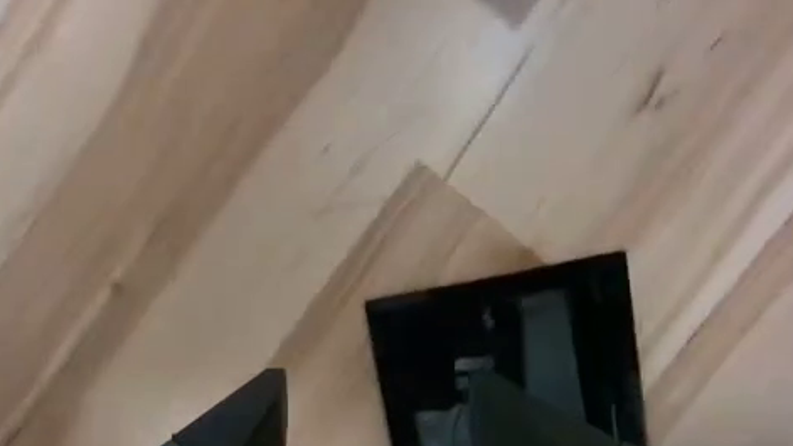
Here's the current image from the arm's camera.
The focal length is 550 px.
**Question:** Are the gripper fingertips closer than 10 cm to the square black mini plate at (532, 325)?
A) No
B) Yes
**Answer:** B)

